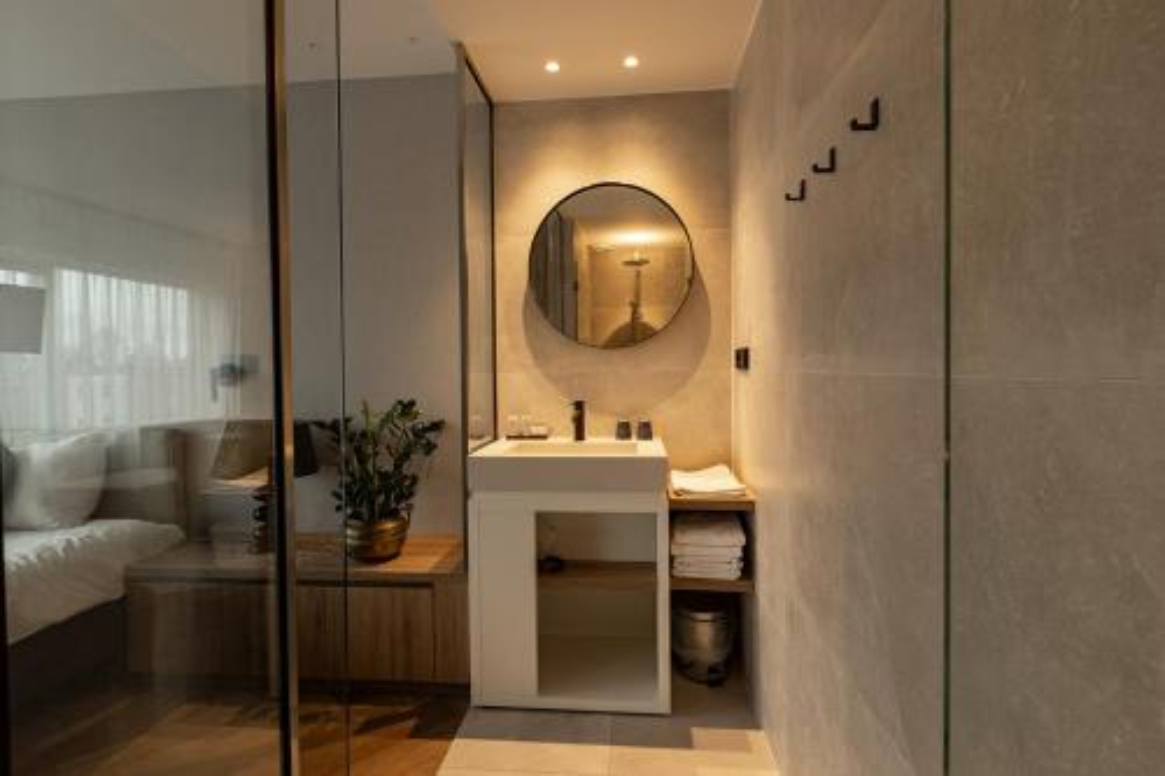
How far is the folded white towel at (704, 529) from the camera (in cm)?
215.0
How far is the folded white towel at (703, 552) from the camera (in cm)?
211.1
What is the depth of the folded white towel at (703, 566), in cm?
211.7
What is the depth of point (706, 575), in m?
2.115
